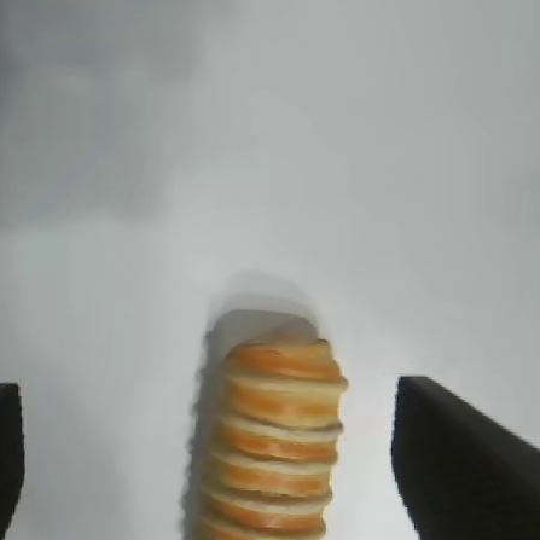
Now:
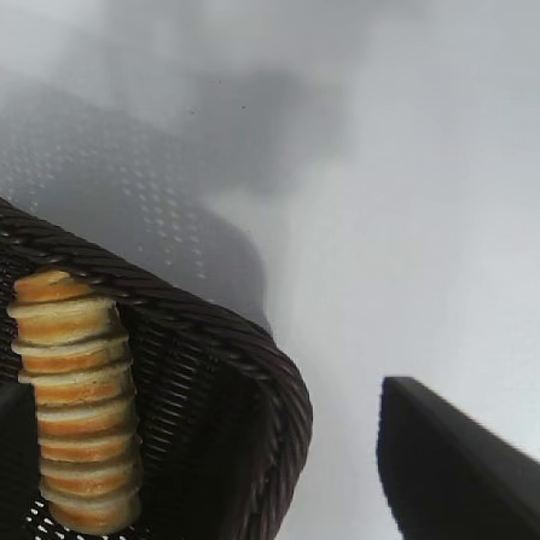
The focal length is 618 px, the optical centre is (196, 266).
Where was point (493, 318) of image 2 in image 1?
[152, 294]
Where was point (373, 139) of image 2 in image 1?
[3, 153]
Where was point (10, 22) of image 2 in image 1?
out of view
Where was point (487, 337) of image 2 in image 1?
[151, 313]
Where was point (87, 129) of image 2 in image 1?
out of view
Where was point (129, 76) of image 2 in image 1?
out of view
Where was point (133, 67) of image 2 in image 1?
out of view
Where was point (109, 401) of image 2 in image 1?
out of view
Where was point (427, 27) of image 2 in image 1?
[22, 37]
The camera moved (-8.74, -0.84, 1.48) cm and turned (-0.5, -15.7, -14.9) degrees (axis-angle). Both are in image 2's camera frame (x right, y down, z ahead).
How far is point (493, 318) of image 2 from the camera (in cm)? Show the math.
Match in image 1: (152, 294)
Lens distortion: small
Corrected for the turn = (152, 294) rotated by (0.5, 15.7, 14.9) degrees = (316, 299)
Disparity in x = 316 - 493 = -177 px
Pixels from centre = 316 - 196 = 120 px
Depth = (focal length * move right - pixels from centre * move ahead) / disparity = (618 * (-8.74) - 120 * 1.48) / (-177) = (-5401.32 - 177.6) / (-177) = -5578.92 / (-177) = 31.5 cm
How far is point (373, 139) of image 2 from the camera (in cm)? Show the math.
Match in image 1: (3, 153)
Lens distortion: small
Corrected for the turn = (3, 153) rotated by (0.5, 15.7, 14.9) degrees = (211, 129)
Disparity in x = 211 - 373 = -162 px
Pixels from centre = 211 - 196 = 15 px
Depth = (focal length * move right - pixels from centre * move ahead) / disparity = (618 * (-8.74) - 15 * 1.48) / (-162) = (-5401.32 - 22.2) / (-162) = -5423.52 / (-162) = 33.5 cm
